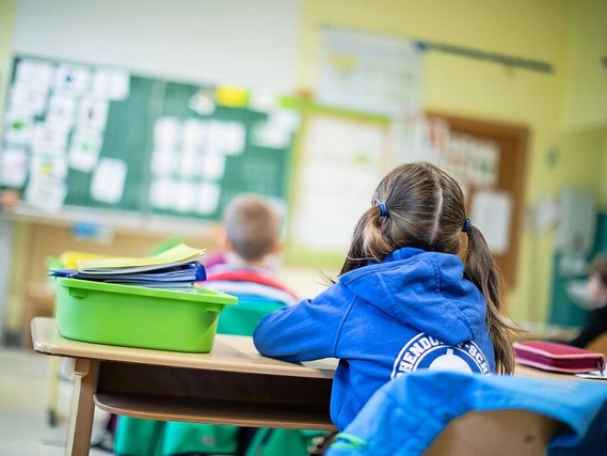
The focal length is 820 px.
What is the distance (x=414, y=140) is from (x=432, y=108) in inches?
11.9

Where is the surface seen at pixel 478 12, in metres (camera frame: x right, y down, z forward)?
(1.39, -1.71, 6.50)

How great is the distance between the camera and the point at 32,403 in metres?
3.84

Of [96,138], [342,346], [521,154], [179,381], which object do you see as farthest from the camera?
[521,154]

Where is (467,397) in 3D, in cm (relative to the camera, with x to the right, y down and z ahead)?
(24, 24, 118)

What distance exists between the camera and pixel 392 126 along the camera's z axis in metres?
6.29

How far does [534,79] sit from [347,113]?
167cm

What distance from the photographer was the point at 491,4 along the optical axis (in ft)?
21.5

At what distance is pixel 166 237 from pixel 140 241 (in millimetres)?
298

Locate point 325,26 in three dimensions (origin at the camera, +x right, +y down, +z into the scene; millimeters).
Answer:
(167, -1504, 6097)

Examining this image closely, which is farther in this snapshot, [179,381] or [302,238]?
[302,238]

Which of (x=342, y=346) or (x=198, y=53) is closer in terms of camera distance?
(x=342, y=346)

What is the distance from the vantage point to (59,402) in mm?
3978

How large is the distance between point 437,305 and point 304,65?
4725mm

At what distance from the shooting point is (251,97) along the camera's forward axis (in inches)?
231

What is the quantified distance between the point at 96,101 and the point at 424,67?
2.52 metres

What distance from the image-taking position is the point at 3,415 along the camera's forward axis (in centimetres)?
346

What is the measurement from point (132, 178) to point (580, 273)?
3672mm

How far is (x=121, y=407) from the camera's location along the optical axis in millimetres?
1642

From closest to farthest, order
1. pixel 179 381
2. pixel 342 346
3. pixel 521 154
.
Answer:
pixel 342 346
pixel 179 381
pixel 521 154

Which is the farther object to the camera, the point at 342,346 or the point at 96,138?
the point at 96,138

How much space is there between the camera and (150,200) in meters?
5.69

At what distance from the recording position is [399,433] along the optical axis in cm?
118
